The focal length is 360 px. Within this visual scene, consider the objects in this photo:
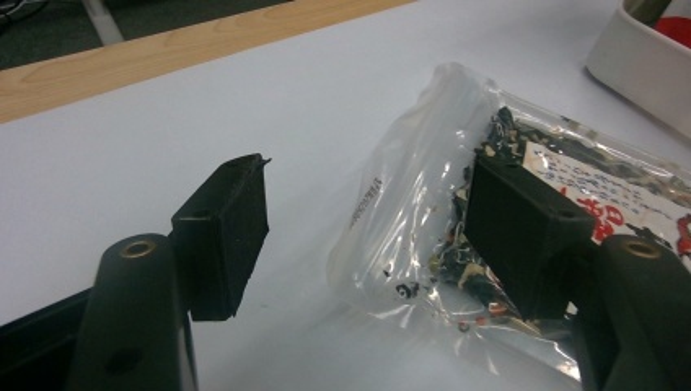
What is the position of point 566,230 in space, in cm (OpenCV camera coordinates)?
(4.7, 0.7, 7.5)

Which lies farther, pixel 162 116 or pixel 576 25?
pixel 576 25

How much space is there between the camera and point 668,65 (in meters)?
0.234

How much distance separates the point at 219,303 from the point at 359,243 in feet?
0.280

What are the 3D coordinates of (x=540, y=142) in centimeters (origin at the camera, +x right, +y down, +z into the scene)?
(11.7, -3.2, 21.2)

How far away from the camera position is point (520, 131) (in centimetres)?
21.7

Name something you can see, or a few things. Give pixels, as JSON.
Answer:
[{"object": "bag", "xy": [457, 237]}]

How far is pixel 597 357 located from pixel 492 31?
308 millimetres

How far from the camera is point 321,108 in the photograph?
0.732ft

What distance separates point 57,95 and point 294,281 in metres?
0.200

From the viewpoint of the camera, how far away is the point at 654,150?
242 millimetres

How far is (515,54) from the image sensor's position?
29.2cm

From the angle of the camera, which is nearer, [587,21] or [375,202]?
[375,202]

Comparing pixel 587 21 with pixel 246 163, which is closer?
pixel 246 163

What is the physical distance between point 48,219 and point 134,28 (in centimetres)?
145.6

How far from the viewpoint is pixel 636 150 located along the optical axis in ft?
0.732

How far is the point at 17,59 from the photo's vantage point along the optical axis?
1.140 m

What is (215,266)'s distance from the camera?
76 mm
